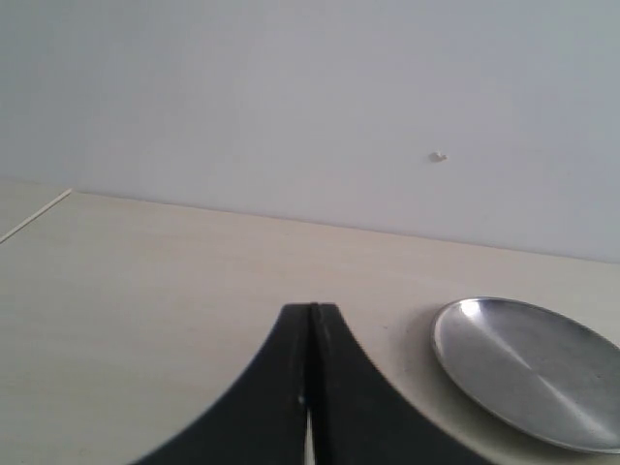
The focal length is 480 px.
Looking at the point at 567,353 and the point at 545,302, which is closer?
the point at 567,353

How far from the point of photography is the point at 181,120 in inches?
26.08

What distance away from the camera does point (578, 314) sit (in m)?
0.565

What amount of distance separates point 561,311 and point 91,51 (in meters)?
0.669

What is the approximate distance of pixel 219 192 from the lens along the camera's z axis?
2.321ft

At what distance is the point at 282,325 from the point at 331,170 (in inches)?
23.08

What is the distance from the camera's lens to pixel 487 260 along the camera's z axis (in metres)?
0.669

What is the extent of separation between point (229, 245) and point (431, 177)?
29.8 centimetres

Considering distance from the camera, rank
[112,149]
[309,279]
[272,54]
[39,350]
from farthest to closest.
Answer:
[112,149]
[272,54]
[309,279]
[39,350]

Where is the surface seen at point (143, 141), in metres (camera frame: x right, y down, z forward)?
(-0.233, -0.098, 0.680)

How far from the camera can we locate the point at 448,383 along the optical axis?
430mm

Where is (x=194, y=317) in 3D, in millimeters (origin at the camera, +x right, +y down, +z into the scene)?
(-113, 106, 475)

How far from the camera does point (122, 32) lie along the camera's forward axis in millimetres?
616

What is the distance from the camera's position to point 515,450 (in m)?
0.371

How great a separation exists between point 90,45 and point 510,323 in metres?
0.609

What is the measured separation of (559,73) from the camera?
606 mm

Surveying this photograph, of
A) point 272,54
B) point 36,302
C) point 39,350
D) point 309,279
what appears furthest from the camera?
point 272,54

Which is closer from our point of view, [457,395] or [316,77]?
[457,395]

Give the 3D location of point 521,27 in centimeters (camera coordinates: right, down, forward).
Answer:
(25.9, -22.3, 58.5)

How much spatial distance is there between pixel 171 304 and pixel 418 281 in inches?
11.52

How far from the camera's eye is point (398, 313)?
523 mm

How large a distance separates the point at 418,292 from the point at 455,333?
0.090 meters
